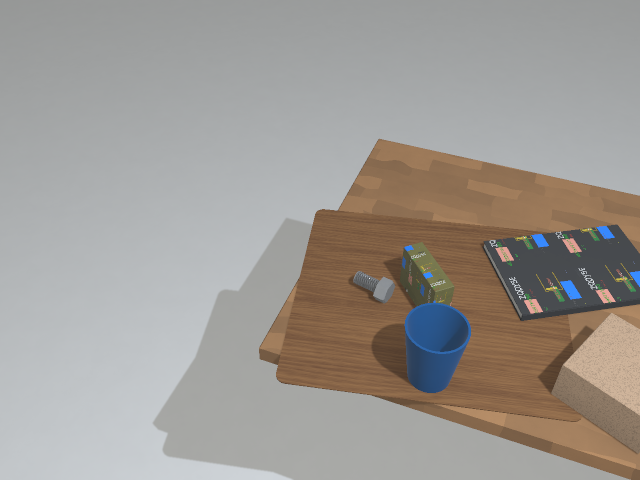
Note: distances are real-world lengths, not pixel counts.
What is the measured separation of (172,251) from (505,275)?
1.31 meters

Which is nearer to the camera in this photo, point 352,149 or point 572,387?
point 572,387

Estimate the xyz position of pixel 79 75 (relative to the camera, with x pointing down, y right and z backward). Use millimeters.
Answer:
(-697, -1019, -2858)

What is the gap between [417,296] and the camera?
93.8 cm

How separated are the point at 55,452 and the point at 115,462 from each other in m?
0.15

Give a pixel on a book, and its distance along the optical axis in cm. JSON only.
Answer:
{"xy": [567, 271], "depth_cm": 98.7}

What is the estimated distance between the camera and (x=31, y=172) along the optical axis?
7.737 feet

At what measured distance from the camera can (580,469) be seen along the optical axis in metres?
1.54

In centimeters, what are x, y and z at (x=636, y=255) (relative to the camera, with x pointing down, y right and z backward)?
(2.3, 47.5, -101.3)

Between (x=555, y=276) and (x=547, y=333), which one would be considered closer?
(x=547, y=333)

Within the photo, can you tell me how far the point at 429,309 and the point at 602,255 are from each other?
34.6cm

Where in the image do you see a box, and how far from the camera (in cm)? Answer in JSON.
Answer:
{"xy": [424, 277], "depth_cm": 89.9}

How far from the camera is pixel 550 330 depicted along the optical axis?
92.1cm

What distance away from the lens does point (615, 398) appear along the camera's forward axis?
0.77m

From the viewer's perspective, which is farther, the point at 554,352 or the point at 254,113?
the point at 254,113

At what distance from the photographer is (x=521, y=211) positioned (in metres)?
1.11

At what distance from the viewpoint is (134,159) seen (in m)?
2.42

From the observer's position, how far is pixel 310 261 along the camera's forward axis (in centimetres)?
101.7

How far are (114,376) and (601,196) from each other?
48.67 inches
